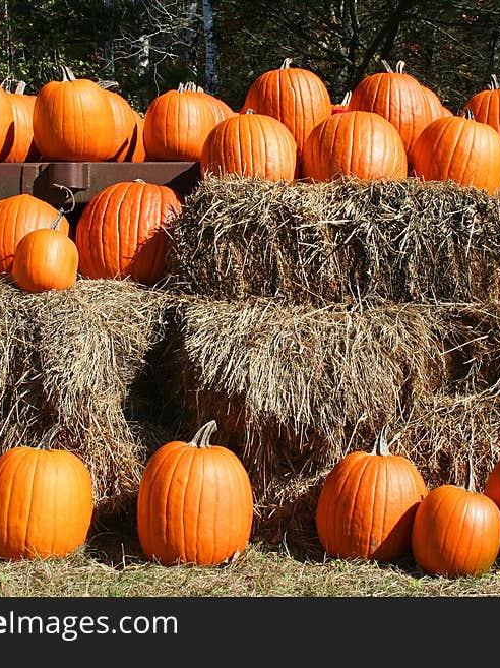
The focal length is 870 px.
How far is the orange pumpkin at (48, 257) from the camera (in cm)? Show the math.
Endpoints: (59, 212), (59, 290)
True size ~ 34.0 cm
Size in the image = 290 - 212 = 78 px
Depth = focal length * true size / size in the image = 870 * 34.0 / 78 = 379.2 cm
